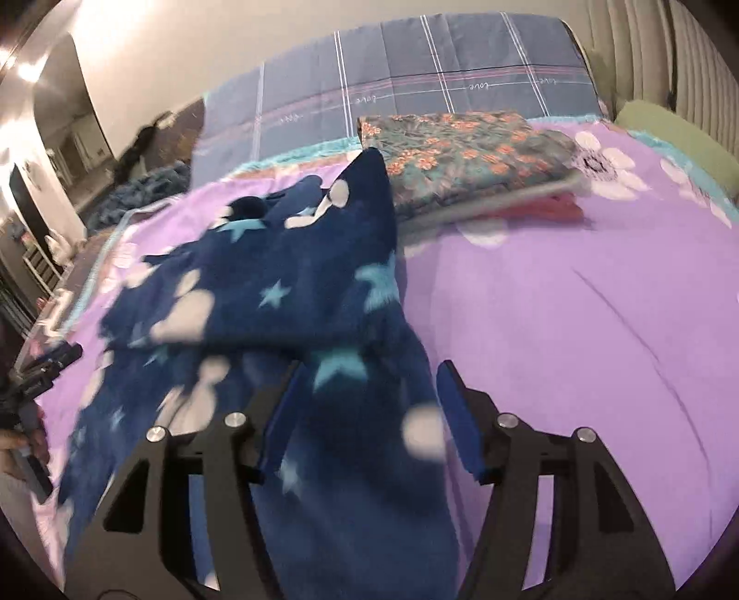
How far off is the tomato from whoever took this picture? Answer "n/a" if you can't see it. n/a
What's the 3D distance point (149, 165) to the blue plaid pillow located at (416, 60)? Answer "n/a" if you can't see it. 125.1 centimetres.
Point to a folded floral garment. Answer "n/a" if you can't see it. (462, 153)
